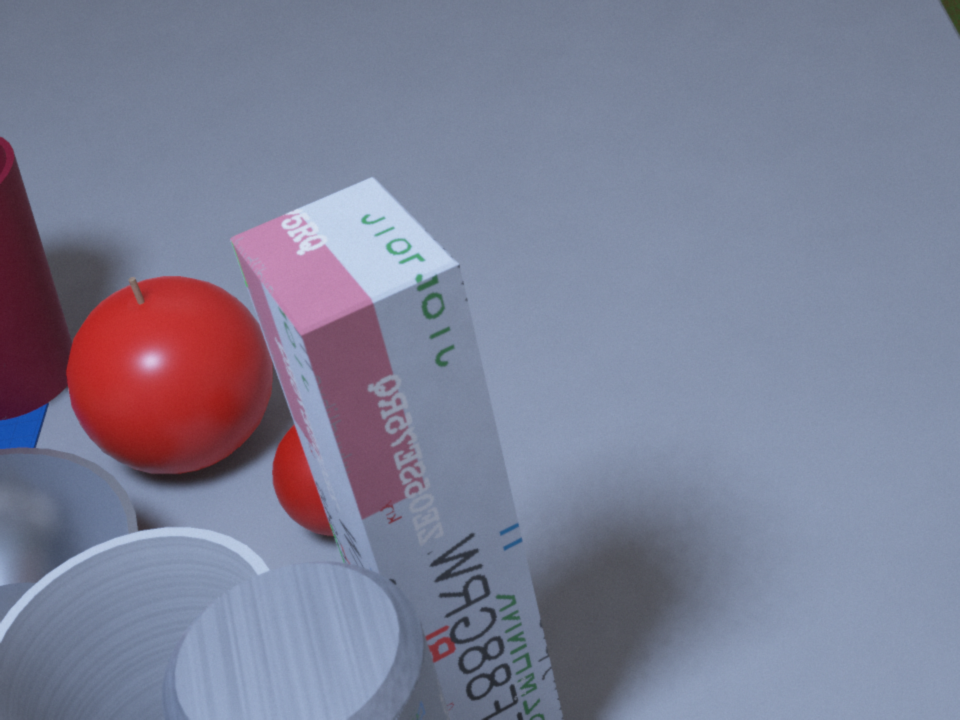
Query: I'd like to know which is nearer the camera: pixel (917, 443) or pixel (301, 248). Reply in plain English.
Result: pixel (301, 248)
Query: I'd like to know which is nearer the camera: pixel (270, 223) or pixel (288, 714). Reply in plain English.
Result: pixel (288, 714)
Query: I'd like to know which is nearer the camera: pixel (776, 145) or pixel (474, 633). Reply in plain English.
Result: pixel (474, 633)
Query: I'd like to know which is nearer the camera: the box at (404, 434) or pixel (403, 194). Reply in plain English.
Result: the box at (404, 434)
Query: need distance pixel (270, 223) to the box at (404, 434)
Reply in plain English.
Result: It comes to 0.056 meters.
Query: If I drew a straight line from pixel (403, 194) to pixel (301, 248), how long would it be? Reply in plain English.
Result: Looks like 0.347 meters.
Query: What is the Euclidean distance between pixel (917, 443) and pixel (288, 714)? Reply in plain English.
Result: It's about 0.280 meters.
